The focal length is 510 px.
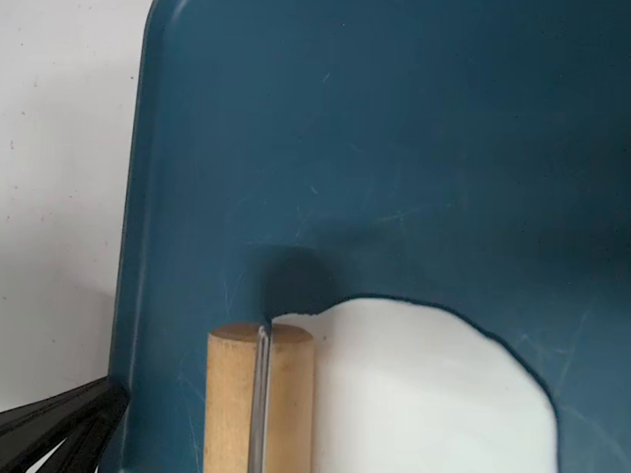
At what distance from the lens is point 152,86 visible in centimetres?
25.2

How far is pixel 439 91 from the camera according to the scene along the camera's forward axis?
0.184 meters

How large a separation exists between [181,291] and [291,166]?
83mm

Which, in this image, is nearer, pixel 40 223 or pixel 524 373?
pixel 524 373

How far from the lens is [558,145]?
0.549ft

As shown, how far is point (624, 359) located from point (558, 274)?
28 millimetres

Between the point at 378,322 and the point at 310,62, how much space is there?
99 mm

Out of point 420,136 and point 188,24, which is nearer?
point 420,136

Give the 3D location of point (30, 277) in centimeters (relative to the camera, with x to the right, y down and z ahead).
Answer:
(-19.0, 2.5, 31.8)

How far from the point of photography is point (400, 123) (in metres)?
0.191

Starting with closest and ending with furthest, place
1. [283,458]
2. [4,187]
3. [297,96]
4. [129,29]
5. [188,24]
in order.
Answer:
[283,458] → [297,96] → [188,24] → [129,29] → [4,187]

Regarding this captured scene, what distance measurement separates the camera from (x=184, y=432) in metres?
0.244

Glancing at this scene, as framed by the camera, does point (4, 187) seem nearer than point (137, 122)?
No

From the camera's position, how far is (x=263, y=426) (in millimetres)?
162

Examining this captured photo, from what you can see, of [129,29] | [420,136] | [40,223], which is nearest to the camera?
[420,136]

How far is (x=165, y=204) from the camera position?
252mm

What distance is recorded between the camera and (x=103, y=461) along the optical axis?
0.870ft

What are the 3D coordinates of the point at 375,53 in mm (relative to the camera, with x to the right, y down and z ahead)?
(21, -63, 195)

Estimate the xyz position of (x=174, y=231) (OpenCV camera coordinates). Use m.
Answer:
(-0.071, -0.002, 0.248)

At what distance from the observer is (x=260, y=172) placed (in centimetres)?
22.2

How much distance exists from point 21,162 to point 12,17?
0.092 m

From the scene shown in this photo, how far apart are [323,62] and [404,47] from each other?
33mm

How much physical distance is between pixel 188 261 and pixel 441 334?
0.399ft
